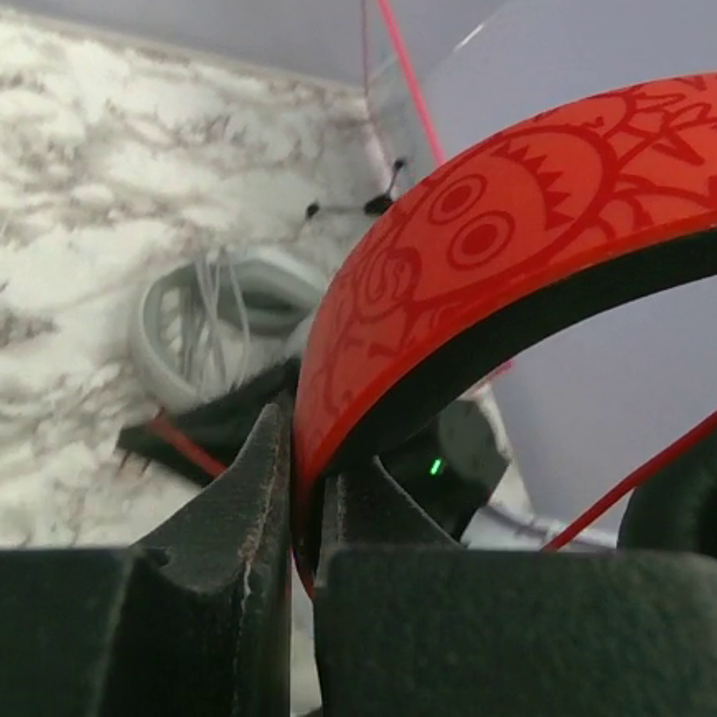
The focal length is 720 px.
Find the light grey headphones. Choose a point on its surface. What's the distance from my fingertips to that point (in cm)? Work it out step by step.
Where the fingertips would meet: at (318, 420), depth: about 14.9 cm
Light grey headphones: at (251, 289), depth: about 68.8 cm
Forward = object depth - fingertip depth = 68.8 - 14.9 = 53.9 cm
Right of the fingertips: about -9.1 cm
Down from the fingertips: about -5.8 cm
Straight-line distance = sqrt(forward^2 + right^2 + down^2) = sqrt(53.9^2 + (-9.1)^2 + (-5.8)^2) = 55.0 cm
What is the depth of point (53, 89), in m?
0.707
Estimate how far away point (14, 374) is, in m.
0.585
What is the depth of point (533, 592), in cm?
3.2
